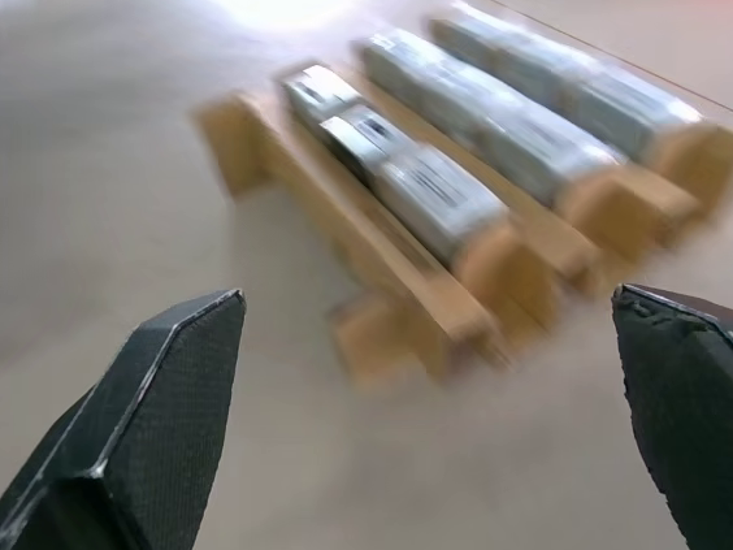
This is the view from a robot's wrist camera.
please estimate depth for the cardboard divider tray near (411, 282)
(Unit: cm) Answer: 15.8
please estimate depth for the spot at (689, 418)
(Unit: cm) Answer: 7.2
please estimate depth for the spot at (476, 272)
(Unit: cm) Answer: 16.5
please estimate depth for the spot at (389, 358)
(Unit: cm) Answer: 17.0
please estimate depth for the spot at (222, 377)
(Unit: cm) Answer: 9.0
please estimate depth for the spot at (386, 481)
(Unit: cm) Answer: 14.4
